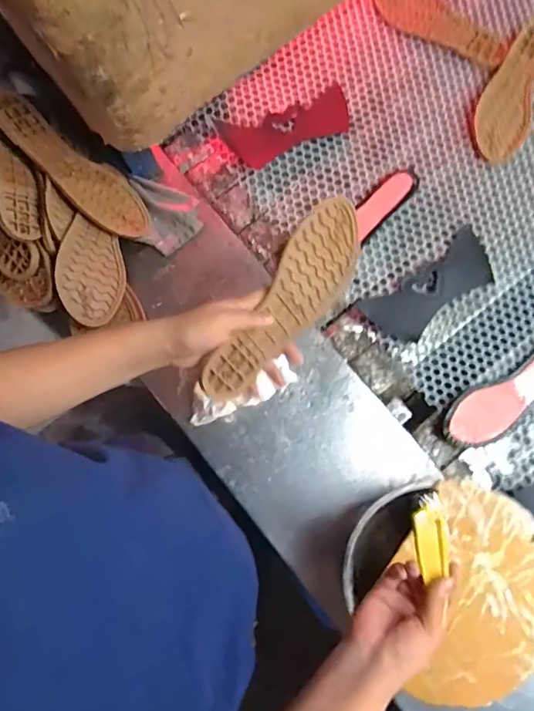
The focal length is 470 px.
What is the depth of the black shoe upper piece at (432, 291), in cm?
70.7
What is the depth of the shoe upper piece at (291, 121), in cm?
75.1
